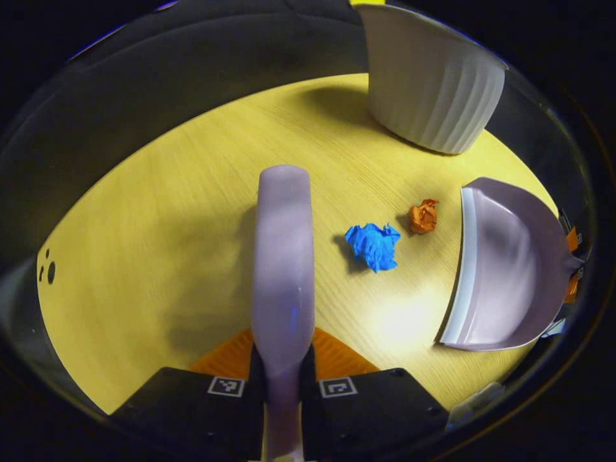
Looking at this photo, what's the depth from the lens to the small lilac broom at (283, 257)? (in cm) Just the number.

10.4

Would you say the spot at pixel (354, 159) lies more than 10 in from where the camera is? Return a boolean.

False

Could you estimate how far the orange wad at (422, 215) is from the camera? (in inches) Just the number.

6.8

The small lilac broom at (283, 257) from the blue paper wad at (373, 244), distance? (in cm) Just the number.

7.7

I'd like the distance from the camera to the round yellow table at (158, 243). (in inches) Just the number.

6.3

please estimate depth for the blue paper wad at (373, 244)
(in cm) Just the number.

14.9

